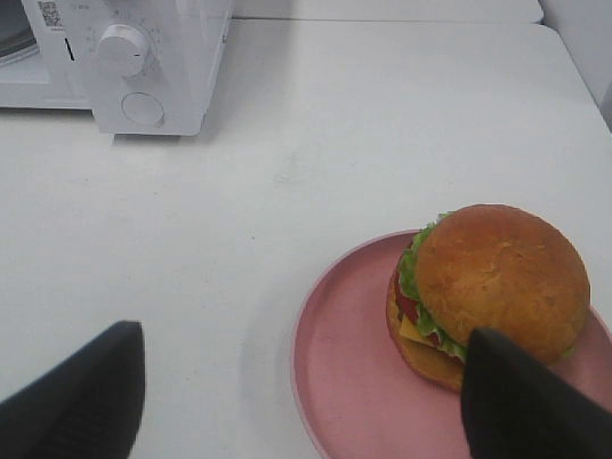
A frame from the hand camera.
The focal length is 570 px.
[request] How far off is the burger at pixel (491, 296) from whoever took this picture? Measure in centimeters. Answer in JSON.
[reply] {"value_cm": 31.0}
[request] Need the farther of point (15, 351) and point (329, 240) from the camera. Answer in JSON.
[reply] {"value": "point (329, 240)"}
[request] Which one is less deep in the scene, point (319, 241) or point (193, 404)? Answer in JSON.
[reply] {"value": "point (193, 404)"}
